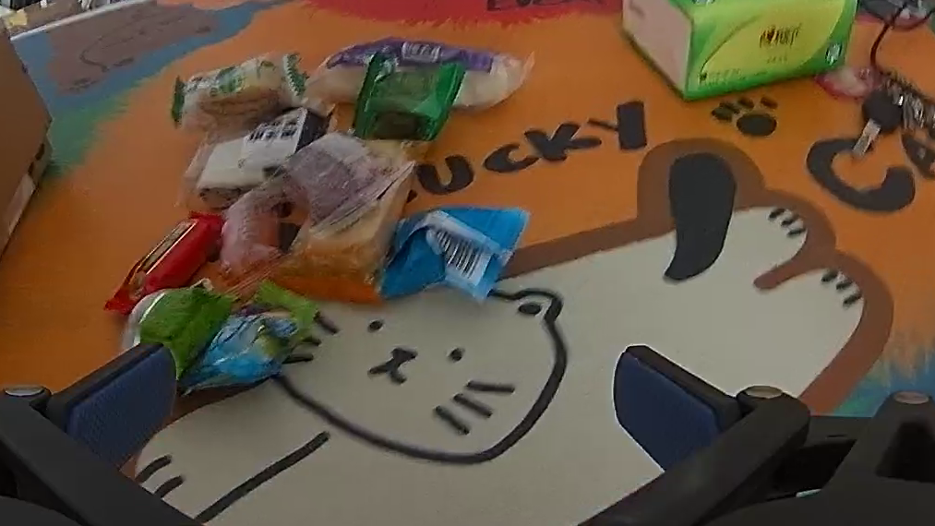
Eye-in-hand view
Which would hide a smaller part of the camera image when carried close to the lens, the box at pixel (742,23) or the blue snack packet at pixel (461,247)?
The blue snack packet
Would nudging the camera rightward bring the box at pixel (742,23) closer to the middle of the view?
Yes
